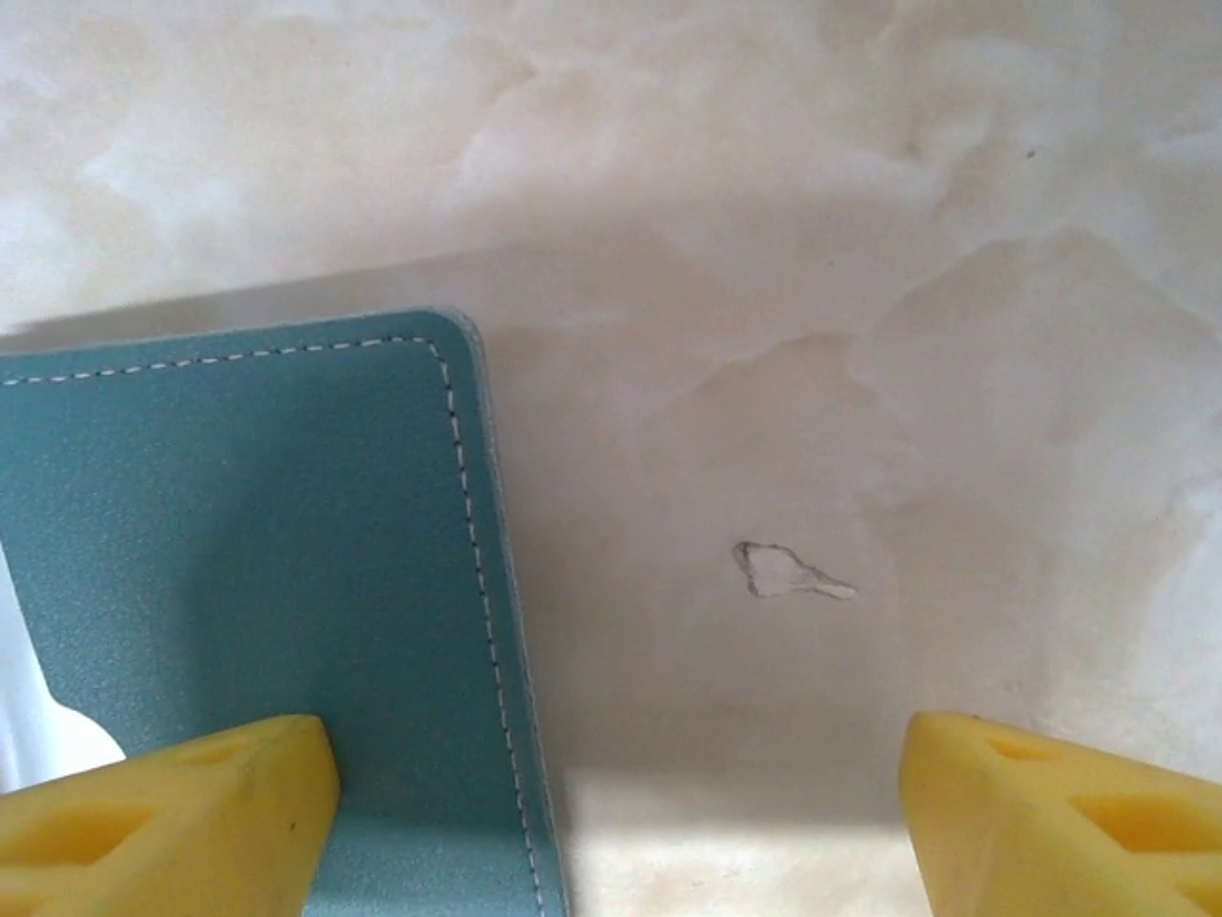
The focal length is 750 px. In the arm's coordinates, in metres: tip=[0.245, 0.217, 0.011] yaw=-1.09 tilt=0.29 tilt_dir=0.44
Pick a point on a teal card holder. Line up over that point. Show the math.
Teal card holder: pixel (252, 526)
Where the gripper would land: (615, 725)
Gap right in the picture ≈ -0.042 m
Gap up in the picture ≈ 0.029 m
Picture right, in the arm's axes = (cos(yaw), sin(yaw)) = (cos(-1.09), sin(-1.09)) = (0.462, -0.887)
Picture up, in the arm's axes = (-sin(yaw), cos(yaw)) = (0.887, 0.462)
Move = gap right × picture right + gap up × picture up = -0.042 × (0.462, -0.887) + 0.029 × (0.887, 0.462) = (0.006, 0.051) m
Goal = tip + move = (0.245, 0.217) + (0.006, 0.051) = (0.251, 0.268) m
Length of the move = √(0.006² + 0.051²) = 0.051 m
Already lined up (within 0.02 m)? 0.051 ≥ 0.02, so no
